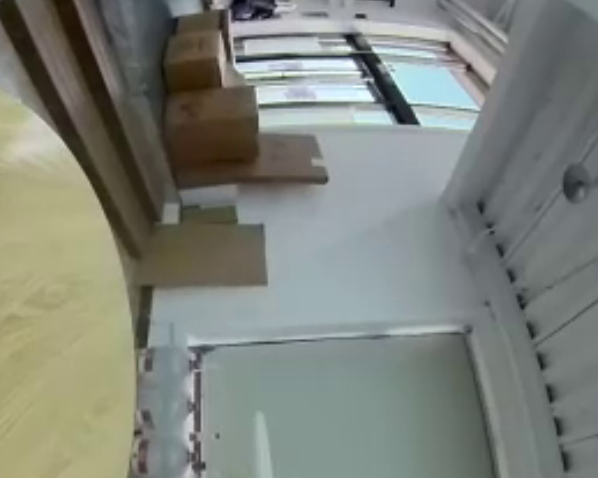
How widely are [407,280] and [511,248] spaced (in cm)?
83.2

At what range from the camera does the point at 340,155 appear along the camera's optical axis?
3.38m

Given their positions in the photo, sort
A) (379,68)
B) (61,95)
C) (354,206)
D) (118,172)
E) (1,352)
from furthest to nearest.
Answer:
(379,68)
(354,206)
(118,172)
(61,95)
(1,352)

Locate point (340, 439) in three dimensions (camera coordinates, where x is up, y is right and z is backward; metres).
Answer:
(-1.226, 0.291, -1.921)

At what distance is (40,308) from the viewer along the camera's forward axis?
0.29m

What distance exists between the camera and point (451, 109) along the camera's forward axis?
15.175 ft

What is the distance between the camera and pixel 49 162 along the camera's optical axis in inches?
13.54

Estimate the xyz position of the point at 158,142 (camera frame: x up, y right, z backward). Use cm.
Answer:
(71.4, -95.2, -239.6)

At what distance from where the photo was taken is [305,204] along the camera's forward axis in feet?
9.70

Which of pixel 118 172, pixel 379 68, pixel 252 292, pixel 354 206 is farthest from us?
pixel 379 68

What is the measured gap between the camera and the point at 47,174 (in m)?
0.34

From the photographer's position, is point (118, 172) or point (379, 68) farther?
point (379, 68)

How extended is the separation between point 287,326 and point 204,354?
0.61 meters

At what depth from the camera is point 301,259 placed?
2.61 m

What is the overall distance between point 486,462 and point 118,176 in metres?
3.00

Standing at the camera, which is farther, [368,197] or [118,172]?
[368,197]

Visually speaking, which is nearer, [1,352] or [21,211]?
[1,352]

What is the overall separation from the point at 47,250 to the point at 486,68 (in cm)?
633.0

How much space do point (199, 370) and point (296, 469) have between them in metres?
0.91

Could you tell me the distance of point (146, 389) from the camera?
68.25 inches

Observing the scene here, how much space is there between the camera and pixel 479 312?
2427 mm

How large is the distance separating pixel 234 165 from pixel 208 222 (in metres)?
0.50

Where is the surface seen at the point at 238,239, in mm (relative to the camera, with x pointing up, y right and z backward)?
(9, -450, -2662)
